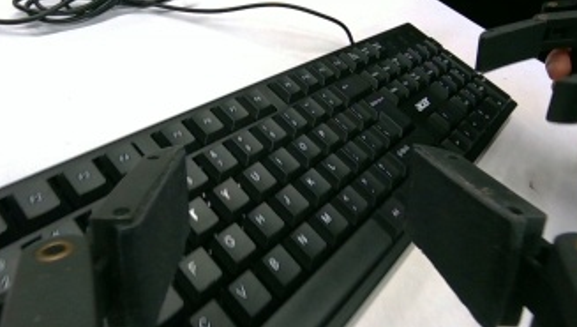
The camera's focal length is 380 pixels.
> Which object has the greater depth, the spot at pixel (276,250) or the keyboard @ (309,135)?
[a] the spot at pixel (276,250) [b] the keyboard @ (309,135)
[b]
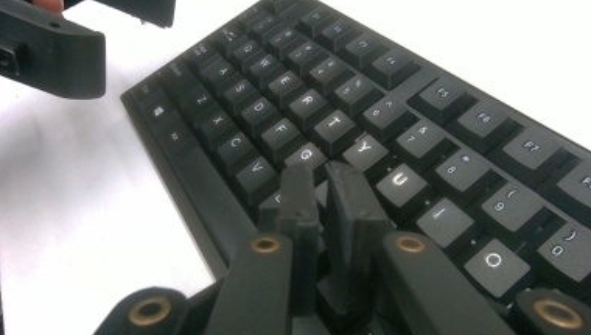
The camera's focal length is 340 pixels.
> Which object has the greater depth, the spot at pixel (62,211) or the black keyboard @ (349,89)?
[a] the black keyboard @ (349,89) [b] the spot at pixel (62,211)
[b]
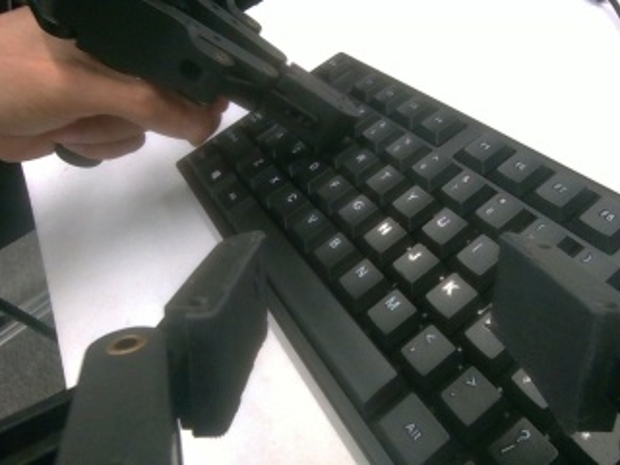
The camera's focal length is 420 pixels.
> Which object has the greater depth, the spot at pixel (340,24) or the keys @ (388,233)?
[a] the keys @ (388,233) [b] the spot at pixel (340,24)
[b]
